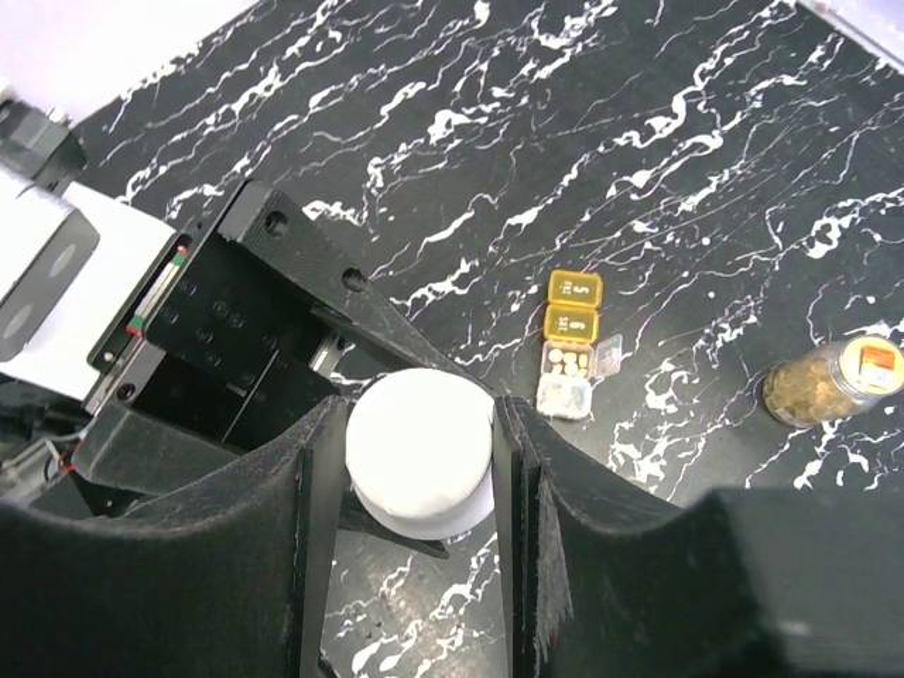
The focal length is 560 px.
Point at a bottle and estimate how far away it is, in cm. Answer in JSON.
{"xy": [842, 377], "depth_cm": 34.3}
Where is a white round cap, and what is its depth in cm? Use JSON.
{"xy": [418, 437], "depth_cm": 14.6}
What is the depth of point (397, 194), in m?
0.51
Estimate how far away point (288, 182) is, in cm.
52.0
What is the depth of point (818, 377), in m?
0.36
